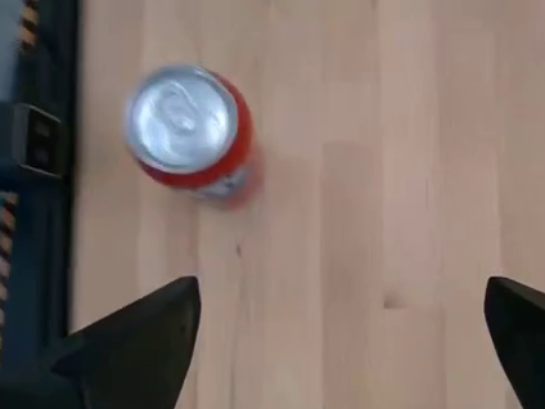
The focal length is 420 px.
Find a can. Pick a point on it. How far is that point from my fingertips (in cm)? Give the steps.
Where the fingertips would meet: pixel (347, 303), depth ~ 10.9 cm
Can: pixel (188, 122), depth ~ 20.2 cm
Ahead = object depth - fingertip depth = 20.2 - 10.9 = 9.3 cm
Right of the fingertips ~ -6.8 cm
Down from the fingertips ~ -7.2 cm
Distance = sqrt(ahead**2 + right**2 + down**2) = sqrt(9.3**2 + (-6.8)**2 + (-7.2)**2) = 13.6 cm
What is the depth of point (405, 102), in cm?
33.2
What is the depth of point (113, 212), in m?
0.322
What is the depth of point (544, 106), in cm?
33.5
